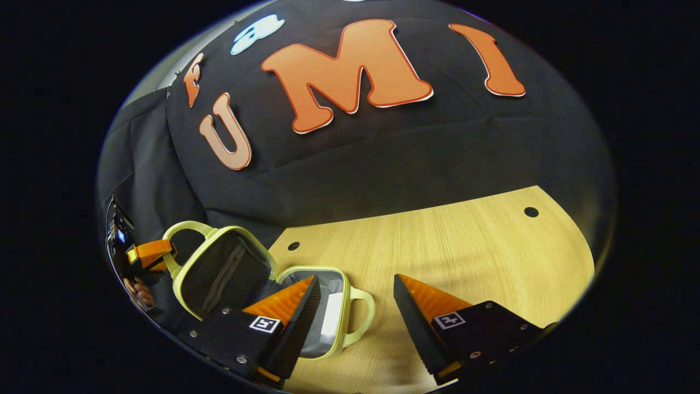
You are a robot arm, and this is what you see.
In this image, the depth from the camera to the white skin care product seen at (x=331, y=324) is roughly 27.2 cm.
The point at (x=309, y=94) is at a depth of 32.2 cm.
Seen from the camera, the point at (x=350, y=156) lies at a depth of 42.6 cm.
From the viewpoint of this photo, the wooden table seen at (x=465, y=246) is 34.7 cm away.
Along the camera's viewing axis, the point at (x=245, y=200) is 60.6 cm out.
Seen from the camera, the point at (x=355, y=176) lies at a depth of 47.1 cm.
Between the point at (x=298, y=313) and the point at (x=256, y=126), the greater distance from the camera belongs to the point at (x=256, y=126).
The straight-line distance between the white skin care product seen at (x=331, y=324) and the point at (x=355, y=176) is 41.5 cm.
